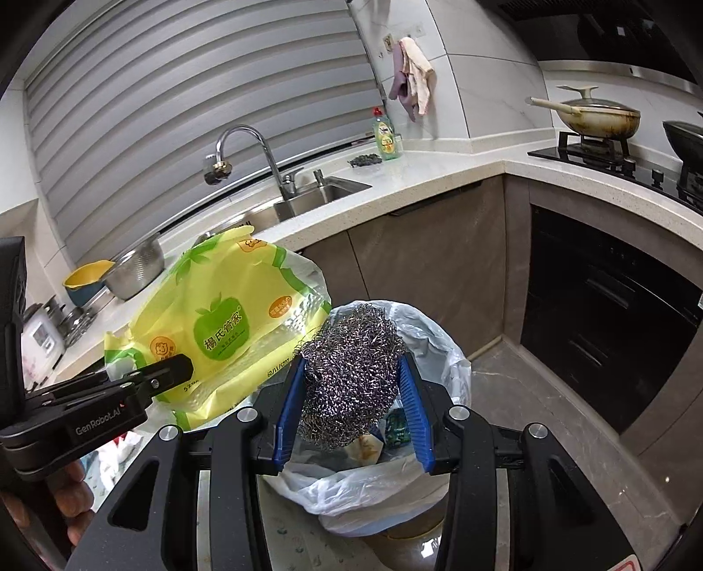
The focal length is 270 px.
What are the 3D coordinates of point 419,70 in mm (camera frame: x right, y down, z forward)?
(220, -749, 659)

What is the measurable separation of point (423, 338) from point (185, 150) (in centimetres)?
110.1

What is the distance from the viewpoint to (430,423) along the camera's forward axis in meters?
0.072

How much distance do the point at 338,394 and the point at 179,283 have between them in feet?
0.380

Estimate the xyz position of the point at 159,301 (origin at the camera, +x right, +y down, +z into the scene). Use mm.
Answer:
(-120, 4, 137)

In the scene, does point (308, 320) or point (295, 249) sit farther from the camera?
point (295, 249)

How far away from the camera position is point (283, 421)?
77 millimetres

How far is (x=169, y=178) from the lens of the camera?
2.784 feet

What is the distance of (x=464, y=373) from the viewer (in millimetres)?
252

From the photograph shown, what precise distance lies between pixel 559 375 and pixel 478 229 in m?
0.635

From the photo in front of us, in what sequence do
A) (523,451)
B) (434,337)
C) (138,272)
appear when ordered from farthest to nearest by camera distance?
1. (138,272)
2. (434,337)
3. (523,451)

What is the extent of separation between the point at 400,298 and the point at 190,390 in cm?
63.3

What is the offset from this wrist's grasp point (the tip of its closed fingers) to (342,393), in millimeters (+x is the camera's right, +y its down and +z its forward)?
(-6, 6, -16)

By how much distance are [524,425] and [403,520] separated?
78.2 cm

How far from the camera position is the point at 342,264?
2.050 ft

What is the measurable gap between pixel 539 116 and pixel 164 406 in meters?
1.354

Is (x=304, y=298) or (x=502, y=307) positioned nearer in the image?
(x=304, y=298)

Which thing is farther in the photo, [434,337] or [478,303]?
[478,303]

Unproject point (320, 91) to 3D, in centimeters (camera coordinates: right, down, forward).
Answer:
(-13.7, -85.2, 89.7)

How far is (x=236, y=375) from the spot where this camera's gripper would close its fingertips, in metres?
0.081

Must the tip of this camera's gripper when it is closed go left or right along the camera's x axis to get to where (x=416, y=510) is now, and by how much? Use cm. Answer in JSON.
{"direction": "right", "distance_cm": 7.2}

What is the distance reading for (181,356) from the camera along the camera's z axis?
0.473 ft

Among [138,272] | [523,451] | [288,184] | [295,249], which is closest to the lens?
[523,451]

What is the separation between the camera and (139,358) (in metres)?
0.124

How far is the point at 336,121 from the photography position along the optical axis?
0.990m

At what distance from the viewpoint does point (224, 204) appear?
964 millimetres

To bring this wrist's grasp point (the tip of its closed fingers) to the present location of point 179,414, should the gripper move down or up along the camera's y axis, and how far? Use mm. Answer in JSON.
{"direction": "down", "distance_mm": 40}
